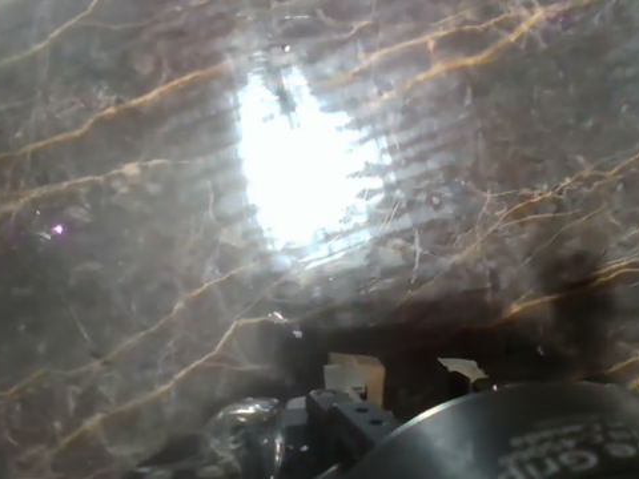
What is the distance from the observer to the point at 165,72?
0.793ft

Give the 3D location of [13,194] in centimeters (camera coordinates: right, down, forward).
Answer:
(-12.3, -1.8, 23.9)

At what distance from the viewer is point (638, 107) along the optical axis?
24.7 centimetres

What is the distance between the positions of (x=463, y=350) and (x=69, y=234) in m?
0.165

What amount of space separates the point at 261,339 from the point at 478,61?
0.141 metres

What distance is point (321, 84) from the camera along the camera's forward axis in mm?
243

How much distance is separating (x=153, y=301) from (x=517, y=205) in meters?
0.151

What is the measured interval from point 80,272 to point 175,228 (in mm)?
42

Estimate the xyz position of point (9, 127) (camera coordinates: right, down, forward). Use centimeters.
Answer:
(-12.5, -4.5, 23.9)

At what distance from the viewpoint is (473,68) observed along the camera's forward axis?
0.805ft

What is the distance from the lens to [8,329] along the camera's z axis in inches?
9.37

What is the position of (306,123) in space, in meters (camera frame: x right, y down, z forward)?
(-0.005, -0.047, 0.243)

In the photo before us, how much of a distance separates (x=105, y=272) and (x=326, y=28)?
13.2cm

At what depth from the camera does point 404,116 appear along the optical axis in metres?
0.244

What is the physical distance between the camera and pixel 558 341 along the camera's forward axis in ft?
0.803

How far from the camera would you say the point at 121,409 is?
23.9 centimetres

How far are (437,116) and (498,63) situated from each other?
3.2 cm

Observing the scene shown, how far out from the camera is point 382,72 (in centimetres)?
24.4
